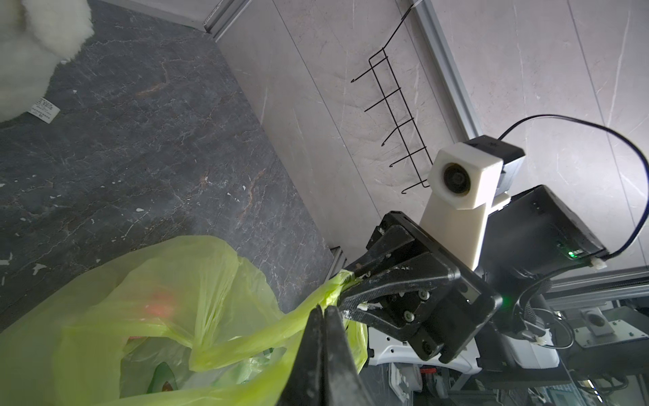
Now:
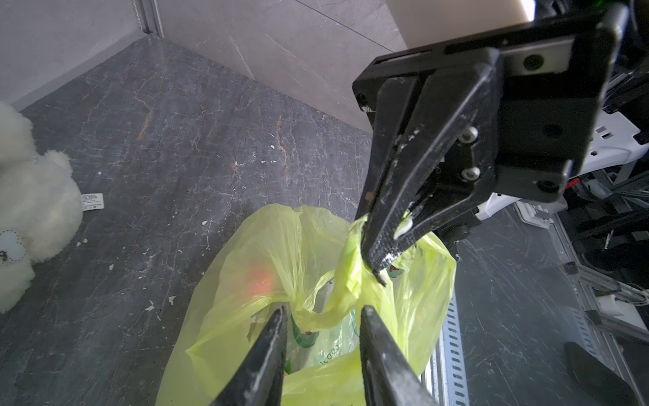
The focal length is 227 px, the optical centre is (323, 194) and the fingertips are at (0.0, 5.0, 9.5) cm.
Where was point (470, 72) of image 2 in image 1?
[445, 268]
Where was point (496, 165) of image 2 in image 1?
[421, 325]
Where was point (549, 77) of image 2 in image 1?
[465, 300]
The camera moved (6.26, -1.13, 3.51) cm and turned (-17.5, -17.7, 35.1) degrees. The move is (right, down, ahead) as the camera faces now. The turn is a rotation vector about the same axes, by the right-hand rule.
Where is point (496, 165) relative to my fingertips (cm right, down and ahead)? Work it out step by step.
In image 1: (421, 325)
Lens distortion: small, but non-square pixels can throw off triangulation
Depth by eye ≈ 10.6 cm
Right of the camera ≈ 8.1 cm
Down from the camera ≈ -1.2 cm
Offset = (right, down, depth) - fingertips = (8.1, -1.2, 10.6) - (0.0, 5.0, 9.5) = (8.1, -6.2, 1.1) cm
Between the fingers? no
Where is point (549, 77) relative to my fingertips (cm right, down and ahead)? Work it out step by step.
In image 1: (465, 300)
Lens distortion: small, but non-square pixels can throw off triangulation
Depth by eye ≈ 8.4 cm
Right of the camera ≈ 8.3 cm
Down from the camera ≈ -4.0 cm
Offset = (right, down, depth) - fingertips = (8.3, -4.0, 8.4) - (0.0, 5.0, 9.5) = (8.3, -9.0, -1.1) cm
Between the fingers? no
